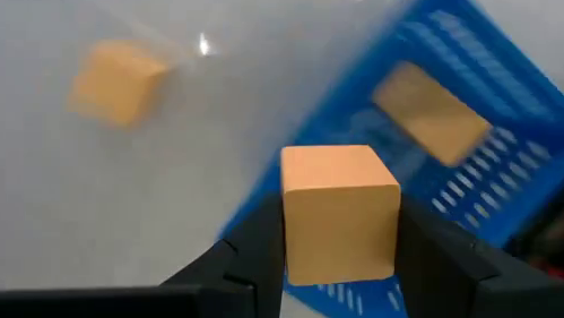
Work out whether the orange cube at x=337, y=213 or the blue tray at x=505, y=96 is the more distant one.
blue tray
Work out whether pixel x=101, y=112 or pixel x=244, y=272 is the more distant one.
pixel x=101, y=112
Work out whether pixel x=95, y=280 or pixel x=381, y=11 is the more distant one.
pixel x=95, y=280
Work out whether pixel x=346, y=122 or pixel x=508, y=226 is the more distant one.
pixel x=346, y=122
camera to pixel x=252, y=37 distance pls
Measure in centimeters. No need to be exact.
20
